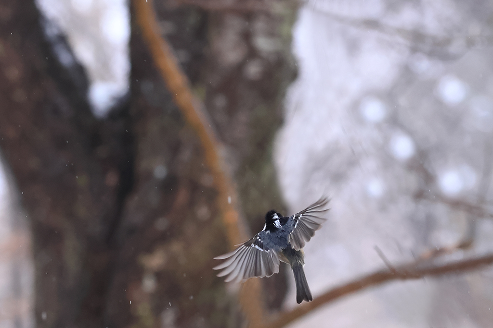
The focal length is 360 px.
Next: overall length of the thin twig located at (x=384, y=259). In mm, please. A ruler laid along the thin twig located at (x=384, y=259) would read about 45 millimetres.
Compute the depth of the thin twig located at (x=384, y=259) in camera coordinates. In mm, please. From the lens, the thin twig located at (x=384, y=259) is about 498 millimetres away.
